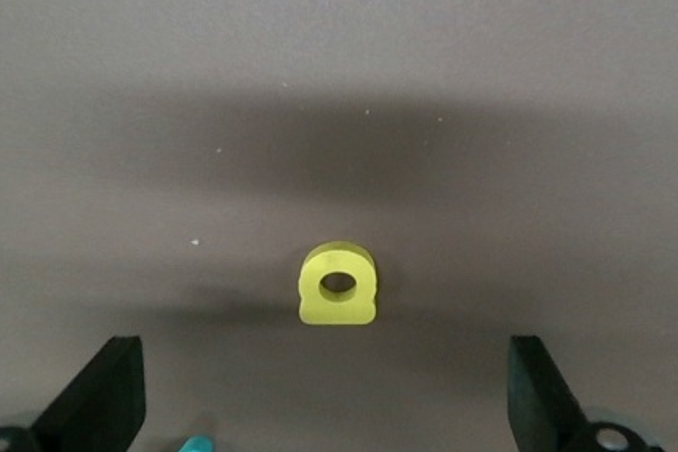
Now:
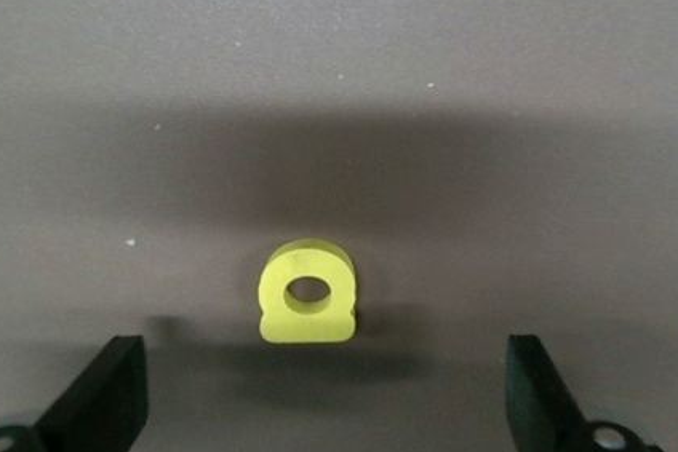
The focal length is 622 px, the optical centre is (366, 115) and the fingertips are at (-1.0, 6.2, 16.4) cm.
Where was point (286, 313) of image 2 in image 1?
[320, 300]
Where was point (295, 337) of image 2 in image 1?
[326, 320]
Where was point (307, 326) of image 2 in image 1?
[337, 311]
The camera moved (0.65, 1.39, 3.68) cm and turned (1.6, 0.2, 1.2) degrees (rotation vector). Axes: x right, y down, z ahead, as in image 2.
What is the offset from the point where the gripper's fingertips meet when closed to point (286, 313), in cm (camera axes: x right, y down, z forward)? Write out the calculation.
In image 1: (320, 300)
Lens distortion: small
Corrected for the turn = (320, 300) rotated by (-1.6, -0.2, -1.2) degrees = (322, 320)
Parallax in x = 322 - 286 = 36 px
Pixels from centre = 322 - 366 = -44 px
Depth = (focal length * move right - pixels from centre * move ahead) / parallax = (622 * 0.65 - (-44) * 3.68) / 36 = (404.3 - (-161.92)) / 36 = 566.22 / 36 = 15.7 cm
Right of the camera = (x - centre x) * depth / focal length = (286 - 366) * 15.7 / 622 = -2.0 cm
Down from the camera = (y - centre y) * depth / focal length = (313 - 115) * 15.7 / 622 = 5.0 cm
From the fingertips = (right, down, depth) - fingertips = (-2.0, 5.0, 15.7) - (-1.0, 6.2, 16.4) = (-1.0, -1.2, -0.7) cm
Is that point where the fingertips would close? maybe
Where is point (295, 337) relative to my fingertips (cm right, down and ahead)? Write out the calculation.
In image 1: (326, 320)
Lens distortion: small
Corrected for the turn = (326, 320) rotated by (-1.6, -0.2, -1.2) degrees = (328, 340)
Parallax in x = 328 - 295 = 33 px
Pixels from centre = 328 - 366 = -38 px
Depth = (focal length * move right - pixels from centre * move ahead) / parallax = (622 * 0.65 - (-38) * 3.68) / 33 = (404.3 - (-139.84)) / 33 = 544.14 / 33 = 16.5 cm
Right of the camera = (x - centre x) * depth / focal length = (295 - 366) * 16.5 / 622 = -1.9 cm
Down from the camera = (y - centre y) * depth / focal length = (337 - 115) * 16.5 / 622 = 5.9 cm
From the fingertips = (right, down, depth) - fingertips = (-1.9, 5.9, 16.5) - (-1.0, 6.2, 16.4) = (-0.9, -0.3, 0.1) cm
Is that point where the fingertips would close? yes
